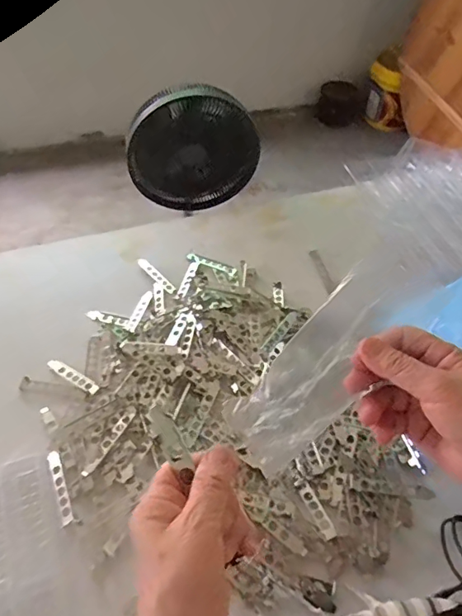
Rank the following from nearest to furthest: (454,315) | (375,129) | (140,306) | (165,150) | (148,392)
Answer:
(454,315)
(148,392)
(140,306)
(165,150)
(375,129)

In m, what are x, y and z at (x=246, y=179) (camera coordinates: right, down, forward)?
(0.041, -0.342, 1.284)

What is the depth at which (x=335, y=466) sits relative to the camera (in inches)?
28.08

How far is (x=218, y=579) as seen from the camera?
1.000 feet

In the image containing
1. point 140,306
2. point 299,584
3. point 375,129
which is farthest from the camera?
point 375,129

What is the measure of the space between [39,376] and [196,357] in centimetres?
26.4

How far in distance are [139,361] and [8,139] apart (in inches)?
83.36

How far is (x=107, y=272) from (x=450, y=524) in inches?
28.60

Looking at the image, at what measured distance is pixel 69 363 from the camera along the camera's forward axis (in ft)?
2.686

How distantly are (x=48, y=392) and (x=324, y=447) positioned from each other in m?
0.449

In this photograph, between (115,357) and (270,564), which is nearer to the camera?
(270,564)

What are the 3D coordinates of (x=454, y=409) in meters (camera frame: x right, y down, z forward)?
(0.153, 0.069, 0.329)

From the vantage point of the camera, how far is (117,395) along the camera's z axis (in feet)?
2.540

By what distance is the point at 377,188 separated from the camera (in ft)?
3.336

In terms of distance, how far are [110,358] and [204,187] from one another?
0.631 m

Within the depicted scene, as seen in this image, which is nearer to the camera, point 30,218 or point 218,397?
point 218,397

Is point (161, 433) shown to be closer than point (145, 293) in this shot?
Yes

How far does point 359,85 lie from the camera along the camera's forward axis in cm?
248.4

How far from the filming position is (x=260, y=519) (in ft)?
2.144

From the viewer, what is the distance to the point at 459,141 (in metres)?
2.239

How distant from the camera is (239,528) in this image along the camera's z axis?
1.130ft

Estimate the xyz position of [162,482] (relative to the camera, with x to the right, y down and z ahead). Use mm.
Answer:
(-49, 126, 347)

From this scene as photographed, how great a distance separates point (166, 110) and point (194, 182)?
19.8 cm
